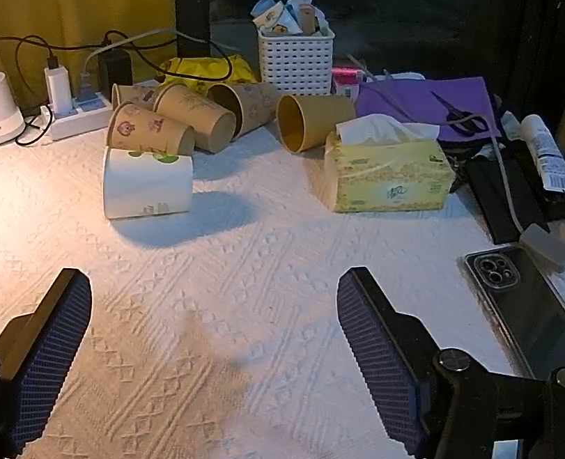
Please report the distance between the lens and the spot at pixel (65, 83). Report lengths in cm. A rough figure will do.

about 49 cm

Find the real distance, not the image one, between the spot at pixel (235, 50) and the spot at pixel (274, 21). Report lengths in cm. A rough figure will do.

about 11 cm

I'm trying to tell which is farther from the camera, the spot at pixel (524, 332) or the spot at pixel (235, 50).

the spot at pixel (235, 50)

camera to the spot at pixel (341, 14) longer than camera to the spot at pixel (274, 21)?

yes

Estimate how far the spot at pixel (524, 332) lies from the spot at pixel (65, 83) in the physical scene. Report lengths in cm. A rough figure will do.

about 58 cm

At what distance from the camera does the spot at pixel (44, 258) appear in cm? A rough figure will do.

about 34 cm

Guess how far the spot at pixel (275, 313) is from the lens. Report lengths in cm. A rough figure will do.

about 32 cm

